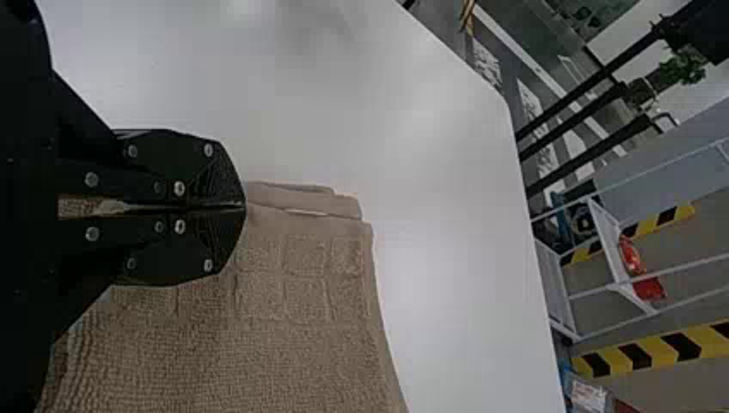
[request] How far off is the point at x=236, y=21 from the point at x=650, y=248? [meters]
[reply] 2.289
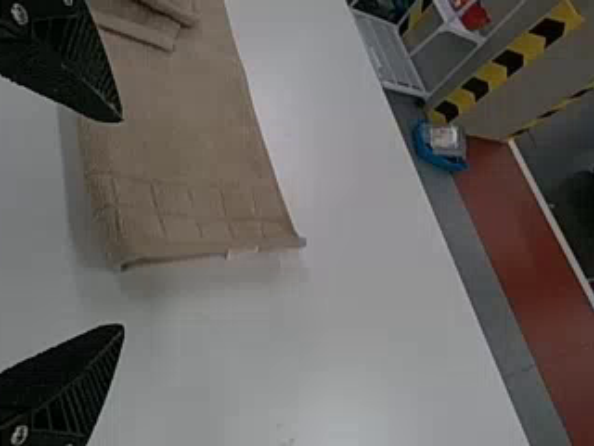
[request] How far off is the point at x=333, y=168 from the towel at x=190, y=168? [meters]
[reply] 0.173
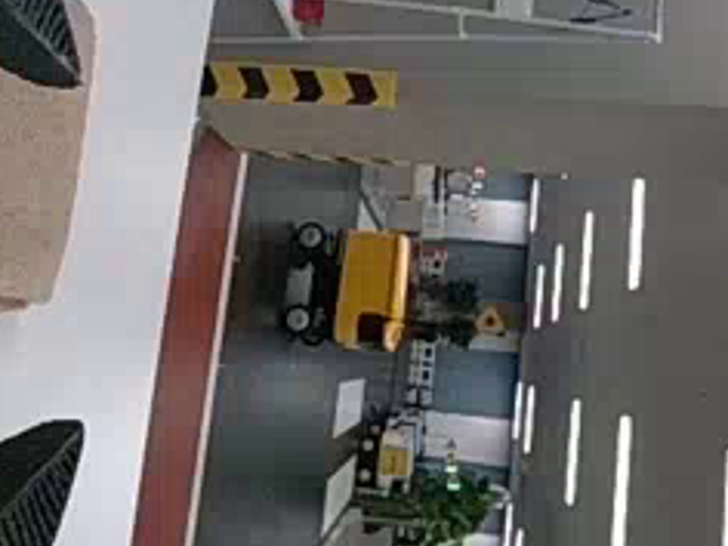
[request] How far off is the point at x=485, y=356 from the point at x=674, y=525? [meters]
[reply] 9.560
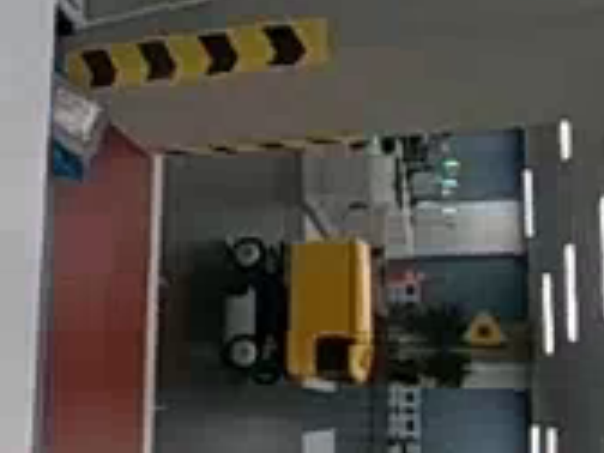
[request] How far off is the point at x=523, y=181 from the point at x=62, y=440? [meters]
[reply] 10.810
